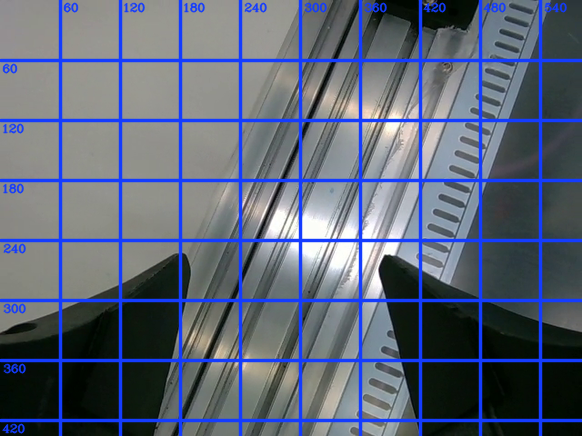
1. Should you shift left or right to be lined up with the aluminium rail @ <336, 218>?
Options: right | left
right
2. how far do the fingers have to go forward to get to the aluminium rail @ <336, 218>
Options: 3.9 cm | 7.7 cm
7.7 cm
